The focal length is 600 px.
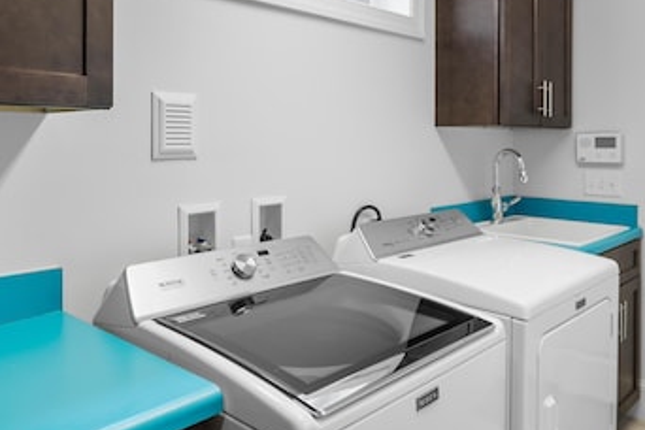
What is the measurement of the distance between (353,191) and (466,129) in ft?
2.85

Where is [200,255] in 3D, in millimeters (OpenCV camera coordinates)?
(-301, 97, 1504)

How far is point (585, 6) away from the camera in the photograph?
2.92 meters

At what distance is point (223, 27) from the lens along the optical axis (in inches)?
69.2

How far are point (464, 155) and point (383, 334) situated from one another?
64.9 inches

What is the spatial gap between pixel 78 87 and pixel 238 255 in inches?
24.5

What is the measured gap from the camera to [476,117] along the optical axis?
8.19ft

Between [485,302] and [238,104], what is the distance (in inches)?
35.8

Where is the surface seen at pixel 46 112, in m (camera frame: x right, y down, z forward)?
(-0.64, -0.24, 1.39)

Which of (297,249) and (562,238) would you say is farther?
(562,238)

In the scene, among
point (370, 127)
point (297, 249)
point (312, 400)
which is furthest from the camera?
point (370, 127)

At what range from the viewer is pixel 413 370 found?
1224 mm

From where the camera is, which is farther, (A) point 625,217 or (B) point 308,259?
(A) point 625,217

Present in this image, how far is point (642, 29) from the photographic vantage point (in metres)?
2.75

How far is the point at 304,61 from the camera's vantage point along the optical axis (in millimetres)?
2012

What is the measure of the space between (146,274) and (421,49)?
5.40ft

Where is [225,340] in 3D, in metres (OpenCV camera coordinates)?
(-0.19, 0.24, 1.21)

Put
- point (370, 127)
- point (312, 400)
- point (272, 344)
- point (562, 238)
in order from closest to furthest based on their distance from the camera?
1. point (312, 400)
2. point (272, 344)
3. point (370, 127)
4. point (562, 238)

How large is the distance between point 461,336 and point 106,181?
0.95 metres

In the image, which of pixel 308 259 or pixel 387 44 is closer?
pixel 308 259

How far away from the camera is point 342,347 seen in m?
1.27

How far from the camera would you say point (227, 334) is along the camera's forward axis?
1.25 metres

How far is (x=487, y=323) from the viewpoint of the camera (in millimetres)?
1495
